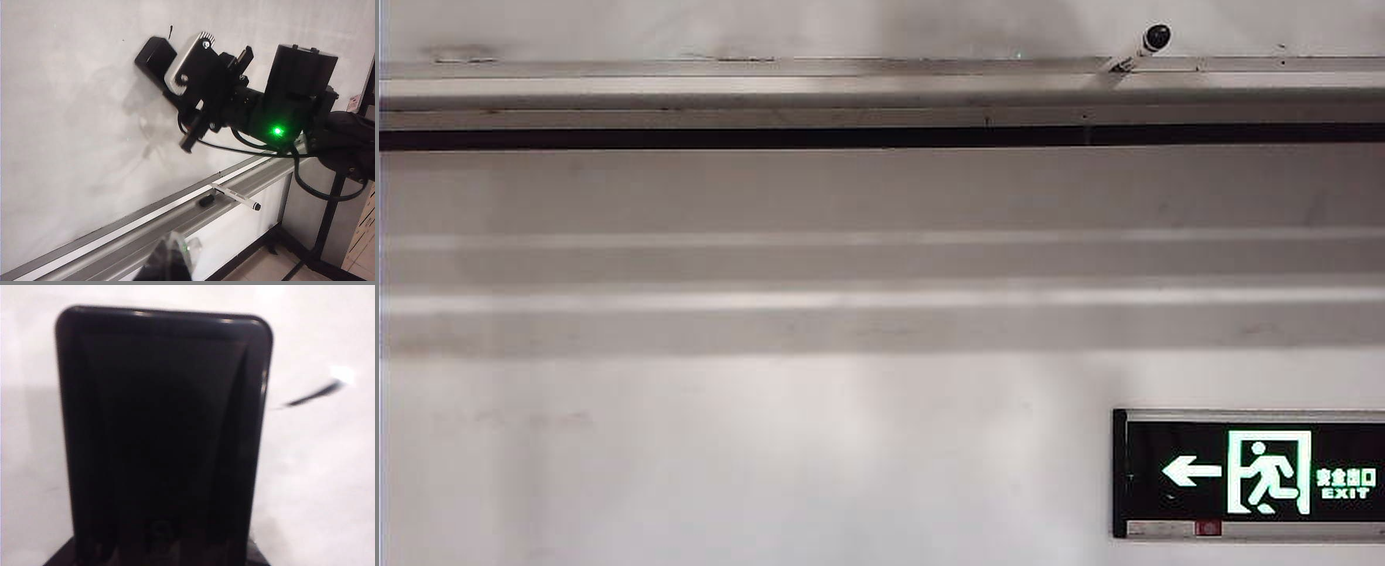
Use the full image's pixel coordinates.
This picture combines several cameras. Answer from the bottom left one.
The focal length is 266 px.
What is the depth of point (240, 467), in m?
0.069
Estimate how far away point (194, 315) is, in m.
0.061
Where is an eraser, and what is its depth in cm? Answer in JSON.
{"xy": [164, 431], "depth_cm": 6.6}
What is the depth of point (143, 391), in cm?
6.4
